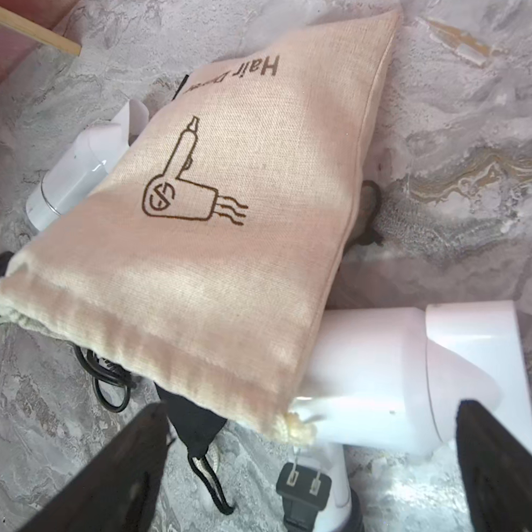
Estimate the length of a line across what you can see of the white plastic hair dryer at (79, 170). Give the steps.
True span: about 17.0 cm
Edge pixels: (33, 227), (137, 101)
Span in the image = sqrt((137 - 33)^2 + (227 - 101)^2) = 163 px
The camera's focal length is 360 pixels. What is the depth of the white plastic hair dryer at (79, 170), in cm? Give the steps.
Distance from the camera = focal length * true span / span in the image = 360 * 17.0 / 163 = 37.5 cm
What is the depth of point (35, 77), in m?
0.602
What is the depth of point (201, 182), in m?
0.235
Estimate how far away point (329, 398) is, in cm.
18.0
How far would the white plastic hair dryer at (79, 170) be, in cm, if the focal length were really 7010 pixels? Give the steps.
Distance from the camera = focal length * true span / span in the image = 7010 * 17.0 / 163 = 731.1 cm
